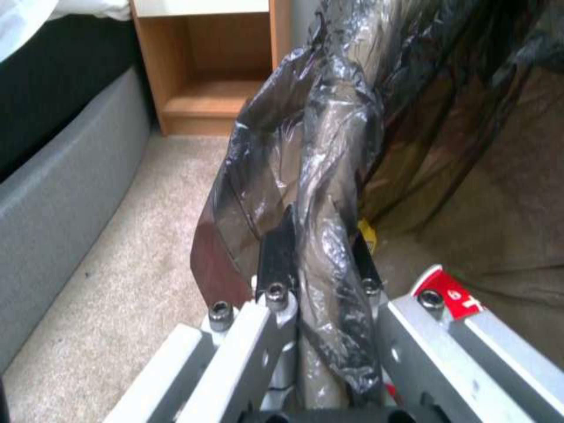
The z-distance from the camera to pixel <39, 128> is 20.4 in.
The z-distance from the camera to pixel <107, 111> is 26.3 in.
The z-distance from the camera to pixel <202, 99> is 36.4 in.
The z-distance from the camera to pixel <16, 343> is 18.6 in.
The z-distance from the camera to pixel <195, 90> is 37.8 in.
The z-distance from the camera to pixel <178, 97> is 36.7 in.
